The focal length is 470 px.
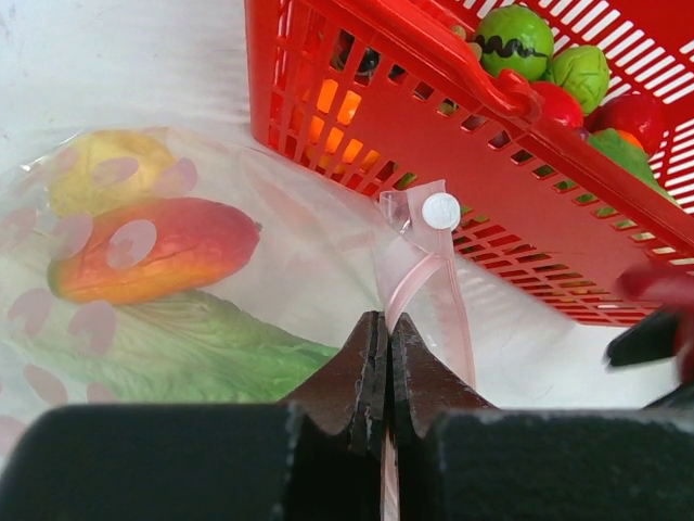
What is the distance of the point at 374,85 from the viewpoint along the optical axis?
23.6cm

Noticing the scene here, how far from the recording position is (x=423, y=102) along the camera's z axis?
9.02 inches

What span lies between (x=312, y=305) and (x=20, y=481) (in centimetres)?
37.5

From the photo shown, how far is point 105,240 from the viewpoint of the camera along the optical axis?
318mm

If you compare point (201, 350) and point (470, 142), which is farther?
point (201, 350)

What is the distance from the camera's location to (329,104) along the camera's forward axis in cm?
28.0

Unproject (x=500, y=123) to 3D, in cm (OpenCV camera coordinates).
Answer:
(6.9, -6.2, 20.8)

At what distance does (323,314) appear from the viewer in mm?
410

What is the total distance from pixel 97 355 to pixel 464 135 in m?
0.271

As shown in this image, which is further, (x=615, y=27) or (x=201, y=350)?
(x=615, y=27)

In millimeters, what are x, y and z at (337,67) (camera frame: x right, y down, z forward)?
(-5, -101, 251)

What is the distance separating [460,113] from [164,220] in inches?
7.81

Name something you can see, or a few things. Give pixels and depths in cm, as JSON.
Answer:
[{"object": "zipper", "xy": [412, 276], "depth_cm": 13.9}]

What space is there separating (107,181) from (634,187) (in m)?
0.337

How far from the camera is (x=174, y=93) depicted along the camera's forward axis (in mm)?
411

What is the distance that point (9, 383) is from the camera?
0.333m

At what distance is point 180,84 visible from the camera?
0.415 meters
